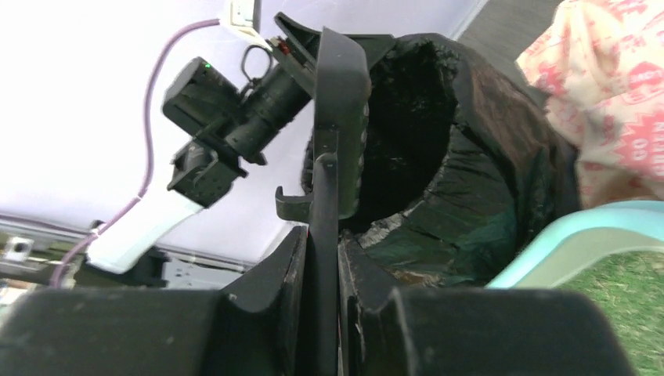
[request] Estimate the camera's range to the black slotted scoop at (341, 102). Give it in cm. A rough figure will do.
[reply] 16 cm
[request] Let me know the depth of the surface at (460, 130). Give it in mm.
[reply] 247 mm
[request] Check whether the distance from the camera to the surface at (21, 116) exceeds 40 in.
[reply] Nope
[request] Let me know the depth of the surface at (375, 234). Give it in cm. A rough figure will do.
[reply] 29 cm
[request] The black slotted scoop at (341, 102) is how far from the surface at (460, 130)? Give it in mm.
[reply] 127 mm
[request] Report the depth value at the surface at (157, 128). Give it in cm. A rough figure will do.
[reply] 71 cm
